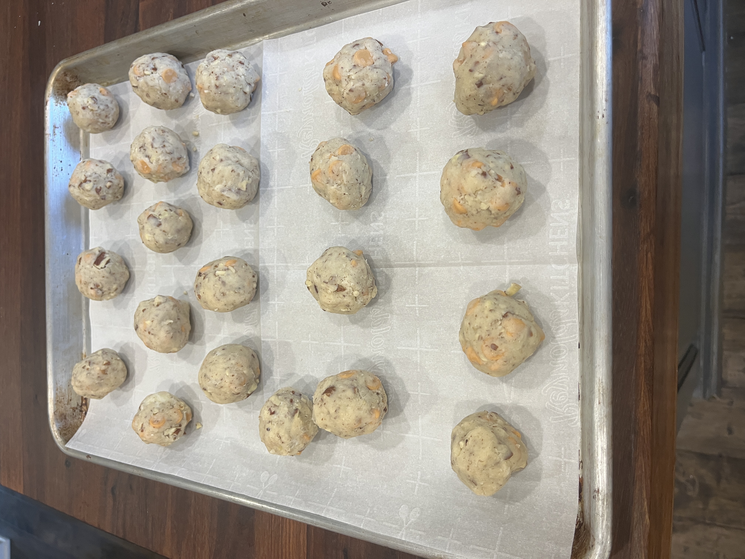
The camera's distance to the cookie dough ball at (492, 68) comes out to 285 mm.
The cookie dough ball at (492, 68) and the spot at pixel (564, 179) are 68 mm apart.
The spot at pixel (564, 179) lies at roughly 290 mm from the camera.
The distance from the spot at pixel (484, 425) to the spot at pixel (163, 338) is 215 mm.
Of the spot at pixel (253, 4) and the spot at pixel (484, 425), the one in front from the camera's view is the spot at pixel (484, 425).
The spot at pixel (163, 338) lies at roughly 369 mm from the camera.
